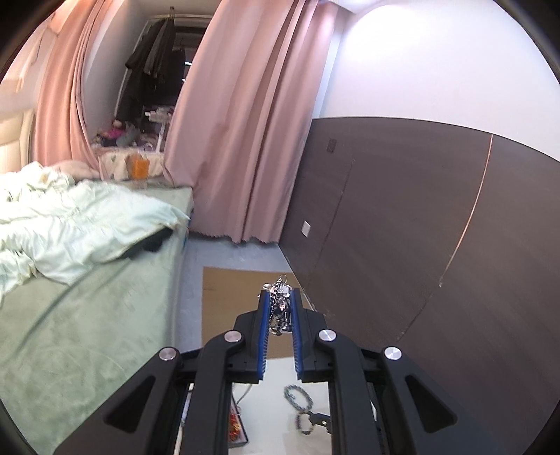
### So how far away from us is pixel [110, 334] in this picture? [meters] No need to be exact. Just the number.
0.36

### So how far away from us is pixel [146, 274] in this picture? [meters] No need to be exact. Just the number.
0.61

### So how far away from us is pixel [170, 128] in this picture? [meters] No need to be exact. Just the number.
1.18

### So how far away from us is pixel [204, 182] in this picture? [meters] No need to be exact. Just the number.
1.57

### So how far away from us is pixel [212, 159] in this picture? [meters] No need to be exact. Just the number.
1.50

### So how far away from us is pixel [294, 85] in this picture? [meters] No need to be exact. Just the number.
1.35

